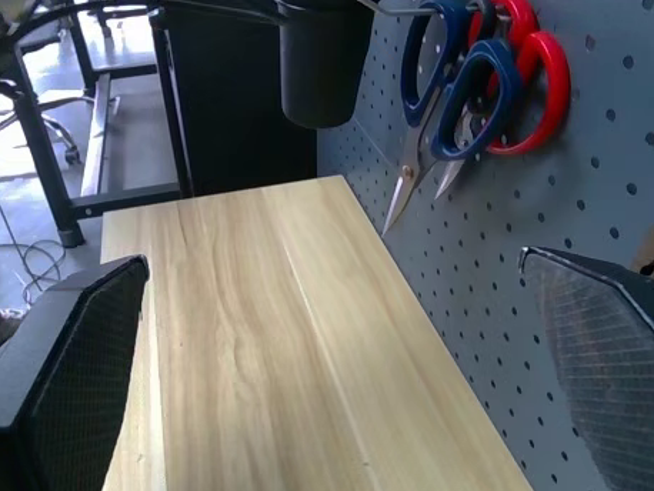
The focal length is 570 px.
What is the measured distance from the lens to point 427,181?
44.5cm

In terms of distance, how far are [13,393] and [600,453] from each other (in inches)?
3.22

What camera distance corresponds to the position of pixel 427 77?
39.8cm

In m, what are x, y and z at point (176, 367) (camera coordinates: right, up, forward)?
(-0.122, -0.100, 0.452)

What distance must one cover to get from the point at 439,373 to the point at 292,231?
0.225 m

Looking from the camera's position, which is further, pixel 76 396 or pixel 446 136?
pixel 446 136

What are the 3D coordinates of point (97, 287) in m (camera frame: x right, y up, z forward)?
(-0.034, -0.006, 0.082)

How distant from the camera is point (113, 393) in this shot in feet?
0.275

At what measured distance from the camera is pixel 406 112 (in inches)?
14.81

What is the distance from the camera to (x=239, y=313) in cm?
50.2

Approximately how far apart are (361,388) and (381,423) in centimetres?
3.2

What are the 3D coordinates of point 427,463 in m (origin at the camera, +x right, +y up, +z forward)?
(0.068, -0.147, 0.392)

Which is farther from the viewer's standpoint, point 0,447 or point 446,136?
point 446,136

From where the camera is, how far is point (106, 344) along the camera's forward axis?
3.21 inches

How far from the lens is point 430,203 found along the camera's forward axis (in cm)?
44.9

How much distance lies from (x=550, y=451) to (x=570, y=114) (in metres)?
0.204

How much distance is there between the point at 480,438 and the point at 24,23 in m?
0.388

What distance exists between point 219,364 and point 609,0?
359 mm

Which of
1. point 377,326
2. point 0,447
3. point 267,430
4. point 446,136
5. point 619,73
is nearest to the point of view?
point 0,447

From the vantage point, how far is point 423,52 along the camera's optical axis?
40.6 centimetres

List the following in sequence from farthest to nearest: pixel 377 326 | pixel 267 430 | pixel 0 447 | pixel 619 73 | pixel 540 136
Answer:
pixel 377 326 → pixel 267 430 → pixel 540 136 → pixel 619 73 → pixel 0 447

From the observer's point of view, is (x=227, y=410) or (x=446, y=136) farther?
(x=227, y=410)

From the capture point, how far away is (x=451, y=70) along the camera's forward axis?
32.2cm
